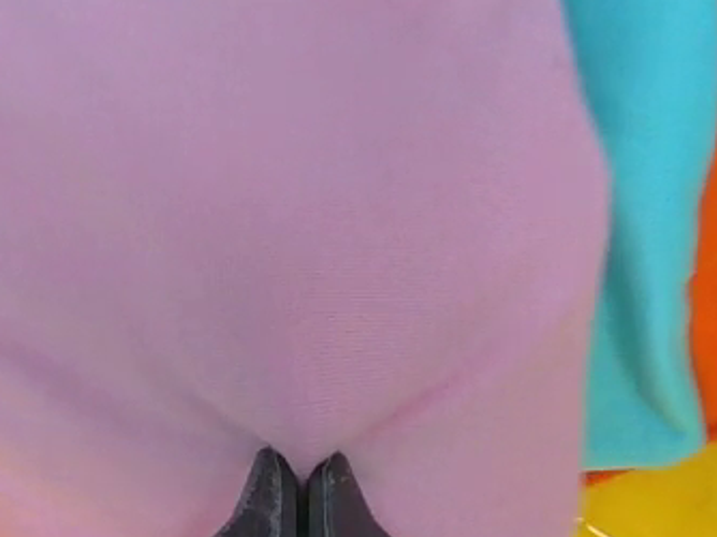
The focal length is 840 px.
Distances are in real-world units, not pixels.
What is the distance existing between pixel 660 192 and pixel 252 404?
11.3cm

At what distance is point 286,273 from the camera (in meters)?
0.161

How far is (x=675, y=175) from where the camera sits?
0.664ft

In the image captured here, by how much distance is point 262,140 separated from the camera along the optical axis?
17.3cm

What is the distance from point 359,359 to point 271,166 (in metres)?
0.045

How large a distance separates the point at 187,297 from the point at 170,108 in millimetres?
41

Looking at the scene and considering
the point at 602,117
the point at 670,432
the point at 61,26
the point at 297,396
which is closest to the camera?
the point at 297,396

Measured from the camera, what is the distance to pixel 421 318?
157mm

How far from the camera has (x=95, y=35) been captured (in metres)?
0.177

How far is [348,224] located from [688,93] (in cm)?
8.8

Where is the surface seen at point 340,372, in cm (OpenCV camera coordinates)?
(-0.3, 1.9, 15.0)

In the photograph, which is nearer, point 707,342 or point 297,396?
point 297,396

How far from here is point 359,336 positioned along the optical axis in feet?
0.505

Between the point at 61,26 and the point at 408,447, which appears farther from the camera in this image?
the point at 61,26

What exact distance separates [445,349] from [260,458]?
0.041m

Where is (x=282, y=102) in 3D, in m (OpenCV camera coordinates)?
(-0.016, -0.034, 0.176)

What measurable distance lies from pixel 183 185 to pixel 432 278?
0.053 meters

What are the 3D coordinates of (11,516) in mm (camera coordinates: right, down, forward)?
(-73, 52, 168)

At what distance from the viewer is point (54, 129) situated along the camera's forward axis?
174mm

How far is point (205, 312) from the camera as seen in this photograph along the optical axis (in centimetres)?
16.0

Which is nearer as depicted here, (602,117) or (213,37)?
(213,37)

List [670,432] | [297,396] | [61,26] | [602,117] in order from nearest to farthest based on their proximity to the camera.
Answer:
[297,396] < [61,26] < [602,117] < [670,432]

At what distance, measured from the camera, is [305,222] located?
0.166m
